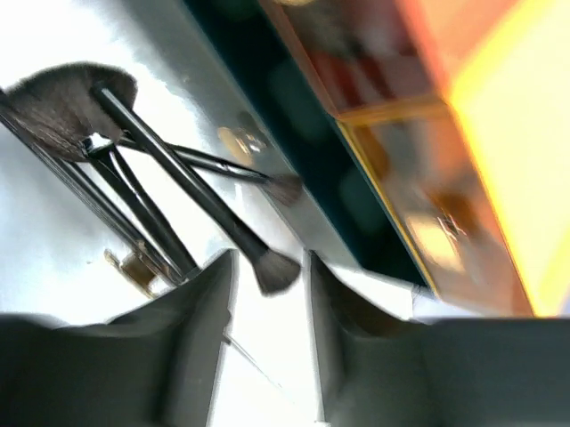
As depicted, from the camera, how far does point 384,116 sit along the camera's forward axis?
172 mm

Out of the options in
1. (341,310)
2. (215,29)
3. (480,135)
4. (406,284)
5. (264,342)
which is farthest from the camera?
(264,342)

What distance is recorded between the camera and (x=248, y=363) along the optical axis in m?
0.373

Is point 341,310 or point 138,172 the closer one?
point 341,310

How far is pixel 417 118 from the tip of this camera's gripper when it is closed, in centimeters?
9.2

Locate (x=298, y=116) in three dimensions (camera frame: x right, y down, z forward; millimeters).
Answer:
(10, -79, 270)

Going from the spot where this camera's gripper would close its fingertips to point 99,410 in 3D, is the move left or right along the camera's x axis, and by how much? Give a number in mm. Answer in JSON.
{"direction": "left", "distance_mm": 20}

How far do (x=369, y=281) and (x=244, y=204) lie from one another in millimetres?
212

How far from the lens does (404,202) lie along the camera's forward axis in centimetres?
21.2

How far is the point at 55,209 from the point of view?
268mm

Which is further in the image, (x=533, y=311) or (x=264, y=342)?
(x=264, y=342)

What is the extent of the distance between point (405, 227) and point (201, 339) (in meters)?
0.173

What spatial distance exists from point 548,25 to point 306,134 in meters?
0.158

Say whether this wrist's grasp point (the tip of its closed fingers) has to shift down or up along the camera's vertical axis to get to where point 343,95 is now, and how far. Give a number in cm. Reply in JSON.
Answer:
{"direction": "up", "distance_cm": 8.0}

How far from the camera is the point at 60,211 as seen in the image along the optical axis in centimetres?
26.9

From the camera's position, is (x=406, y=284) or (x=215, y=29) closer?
(x=215, y=29)

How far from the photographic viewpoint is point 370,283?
46.6cm

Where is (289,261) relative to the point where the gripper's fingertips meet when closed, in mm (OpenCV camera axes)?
(10, 17, 123)

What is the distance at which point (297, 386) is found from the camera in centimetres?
41.3

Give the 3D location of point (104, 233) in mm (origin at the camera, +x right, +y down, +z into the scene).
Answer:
(-150, 12, 287)

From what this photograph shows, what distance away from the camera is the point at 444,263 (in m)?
0.226

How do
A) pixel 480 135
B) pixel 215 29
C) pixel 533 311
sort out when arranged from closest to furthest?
1. pixel 480 135
2. pixel 533 311
3. pixel 215 29

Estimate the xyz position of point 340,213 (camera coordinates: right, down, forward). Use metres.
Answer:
(0.048, -0.004, 0.305)

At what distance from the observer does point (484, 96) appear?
0.506ft

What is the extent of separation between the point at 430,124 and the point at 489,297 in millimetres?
129

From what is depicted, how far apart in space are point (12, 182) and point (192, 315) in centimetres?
25.0
